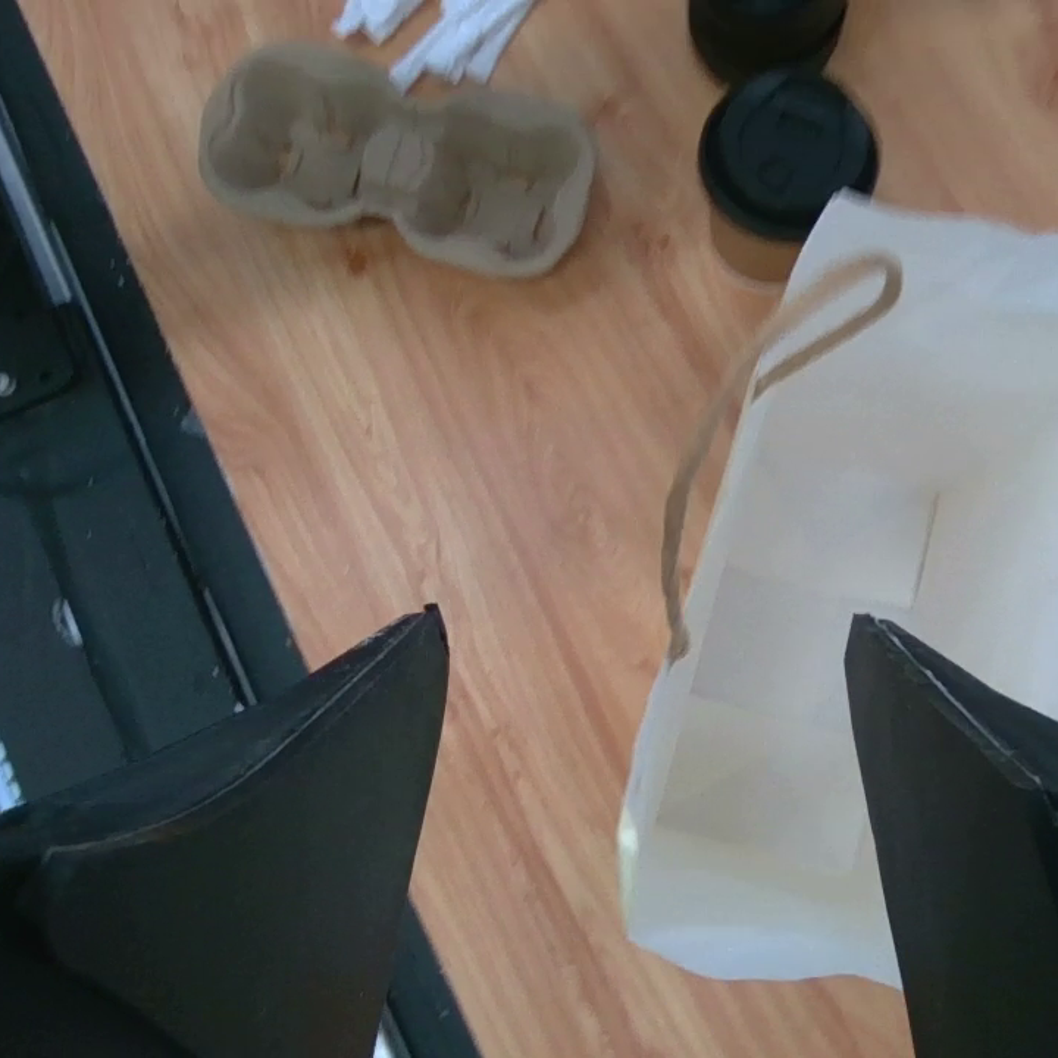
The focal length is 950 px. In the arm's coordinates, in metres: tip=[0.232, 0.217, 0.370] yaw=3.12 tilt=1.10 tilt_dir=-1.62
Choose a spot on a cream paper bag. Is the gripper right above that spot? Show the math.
Cream paper bag: pixel (867, 531)
Going straight down, the gripper lands at: (618, 703)
Gap right in the picture ~ 0.133 m
Gap up in the picture ~ 0.090 m
Picture right, in the arm's axes = (cos(yaw), sin(yaw)) = (cos(3.12), sin(3.12)) = (-1.000, 0.022)
Picture up, in the arm's axes = (-sin(yaw), cos(yaw)) = (-0.022, -1.000)
Move = gap right * picture right + gap up * picture up = 0.133 * (-1.000, 0.022) + 0.090 * (-0.022, -1.000) = (-0.135, -0.087) m
Target = tip + move = (0.232, 0.217) + (-0.135, -0.087) = (0.097, 0.130) m
Length of the move = sqrt((-0.135)**2 + (-0.087)**2) = 0.161 m
Lined up (within 0.02 m)? 0.161 >= 0.02, so no
